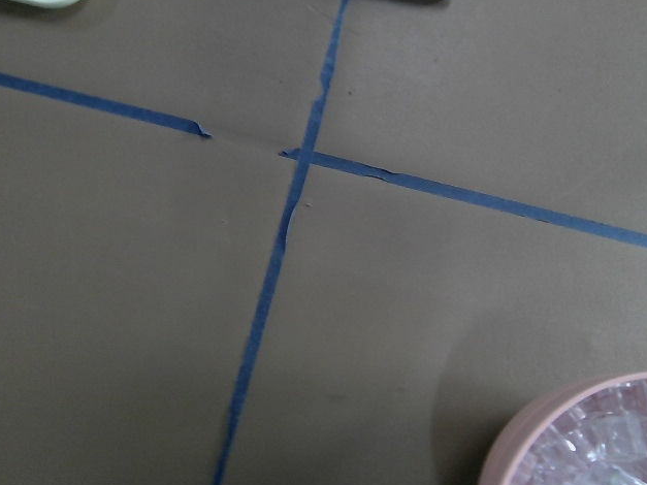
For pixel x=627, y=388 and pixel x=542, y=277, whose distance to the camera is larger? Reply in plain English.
Given pixel x=627, y=388 and pixel x=542, y=277, the farther one from the lens is pixel x=542, y=277.
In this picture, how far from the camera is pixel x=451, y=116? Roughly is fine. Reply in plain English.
Pixel x=451, y=116 is at a depth of 376 mm.
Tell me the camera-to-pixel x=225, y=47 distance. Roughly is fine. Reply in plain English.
Measured from the camera, pixel x=225, y=47 is 374 mm away.
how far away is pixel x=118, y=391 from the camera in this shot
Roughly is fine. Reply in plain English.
Measured from the camera, pixel x=118, y=391 is 347 mm away.
